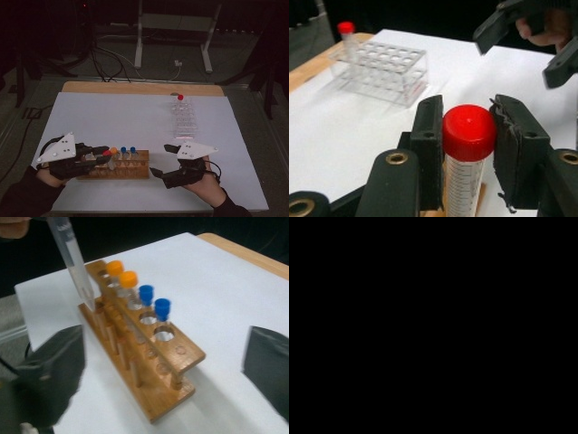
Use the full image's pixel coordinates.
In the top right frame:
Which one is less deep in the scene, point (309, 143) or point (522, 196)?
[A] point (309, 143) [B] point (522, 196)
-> B
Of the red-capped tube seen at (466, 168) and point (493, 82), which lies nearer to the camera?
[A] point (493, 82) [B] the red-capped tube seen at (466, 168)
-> B
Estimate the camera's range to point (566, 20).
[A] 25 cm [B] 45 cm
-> A
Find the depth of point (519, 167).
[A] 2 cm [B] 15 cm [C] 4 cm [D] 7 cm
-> D
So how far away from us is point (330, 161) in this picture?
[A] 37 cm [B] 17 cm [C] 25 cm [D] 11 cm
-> A
